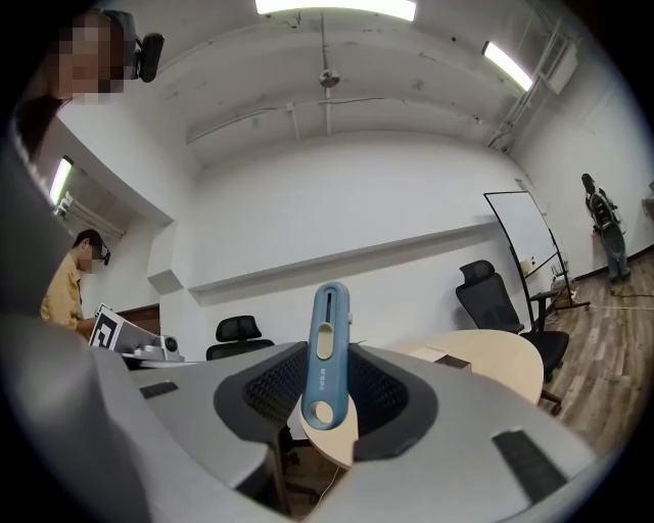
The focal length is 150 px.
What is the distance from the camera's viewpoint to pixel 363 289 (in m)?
1.16

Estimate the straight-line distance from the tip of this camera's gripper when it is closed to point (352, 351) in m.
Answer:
0.03

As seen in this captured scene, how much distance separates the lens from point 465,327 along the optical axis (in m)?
1.04

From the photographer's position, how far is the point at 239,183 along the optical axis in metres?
1.35

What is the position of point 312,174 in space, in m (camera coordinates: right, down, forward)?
(-0.146, -0.843, 1.350)

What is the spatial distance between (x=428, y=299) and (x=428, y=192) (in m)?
1.02

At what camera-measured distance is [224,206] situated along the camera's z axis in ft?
4.17

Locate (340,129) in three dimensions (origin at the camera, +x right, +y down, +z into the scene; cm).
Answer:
(16.5, -165.4, 155.8)

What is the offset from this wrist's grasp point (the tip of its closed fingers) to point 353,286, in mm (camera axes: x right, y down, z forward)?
(204, 135, 1063)

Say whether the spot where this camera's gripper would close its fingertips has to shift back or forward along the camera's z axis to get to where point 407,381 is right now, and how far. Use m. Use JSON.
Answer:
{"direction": "back", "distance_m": 0.053}

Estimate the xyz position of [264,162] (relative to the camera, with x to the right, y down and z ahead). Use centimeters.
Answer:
(-68.4, -107.5, 142.7)

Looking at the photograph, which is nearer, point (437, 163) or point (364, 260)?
point (364, 260)

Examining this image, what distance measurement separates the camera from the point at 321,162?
1.40 m

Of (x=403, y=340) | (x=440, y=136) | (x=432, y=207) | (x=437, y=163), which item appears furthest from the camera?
(x=440, y=136)

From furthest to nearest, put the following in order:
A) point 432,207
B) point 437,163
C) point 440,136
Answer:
point 440,136
point 437,163
point 432,207

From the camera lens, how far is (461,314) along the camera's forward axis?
107.7 cm

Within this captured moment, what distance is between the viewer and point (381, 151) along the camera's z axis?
146.7 cm

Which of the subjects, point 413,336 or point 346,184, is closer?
point 413,336

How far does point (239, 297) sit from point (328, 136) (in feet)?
6.54

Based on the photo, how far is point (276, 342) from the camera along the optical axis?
1.05m

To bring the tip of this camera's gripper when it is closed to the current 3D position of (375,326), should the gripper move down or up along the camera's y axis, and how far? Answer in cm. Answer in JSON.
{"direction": "down", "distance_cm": 42.9}

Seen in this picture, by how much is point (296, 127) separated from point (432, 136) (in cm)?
194.6

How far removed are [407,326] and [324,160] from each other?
5.598ft

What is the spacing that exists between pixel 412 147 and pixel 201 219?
8.260ft

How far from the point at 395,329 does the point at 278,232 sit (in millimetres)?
1181

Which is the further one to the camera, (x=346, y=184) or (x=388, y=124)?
(x=388, y=124)

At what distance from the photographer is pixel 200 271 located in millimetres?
1081
